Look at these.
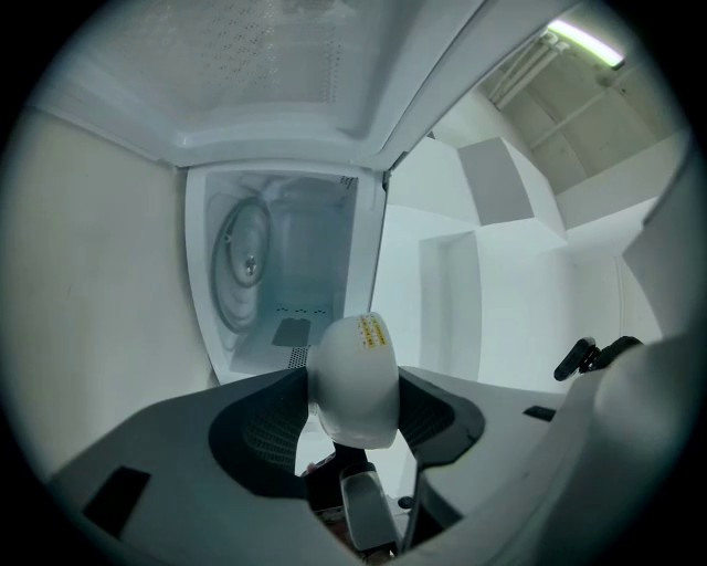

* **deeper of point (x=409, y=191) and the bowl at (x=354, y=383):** Point (x=409, y=191).
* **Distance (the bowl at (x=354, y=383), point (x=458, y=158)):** 33 inches.
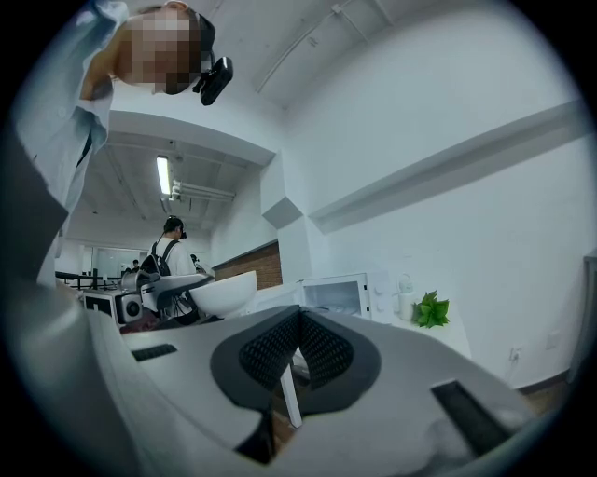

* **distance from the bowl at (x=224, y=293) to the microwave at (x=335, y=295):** 34 inches.
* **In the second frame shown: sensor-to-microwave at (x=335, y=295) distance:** 34 inches.
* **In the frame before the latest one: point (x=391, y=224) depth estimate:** 21 inches.
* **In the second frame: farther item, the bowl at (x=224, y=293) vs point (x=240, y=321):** The bowl at (x=224, y=293).
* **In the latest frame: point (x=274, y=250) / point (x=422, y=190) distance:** 60 inches.
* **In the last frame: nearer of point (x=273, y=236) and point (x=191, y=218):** Point (x=273, y=236).
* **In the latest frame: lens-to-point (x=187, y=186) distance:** 87 inches.
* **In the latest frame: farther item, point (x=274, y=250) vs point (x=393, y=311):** Point (x=274, y=250).
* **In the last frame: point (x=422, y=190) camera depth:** 24 inches.
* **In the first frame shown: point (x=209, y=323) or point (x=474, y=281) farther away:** Point (x=474, y=281).
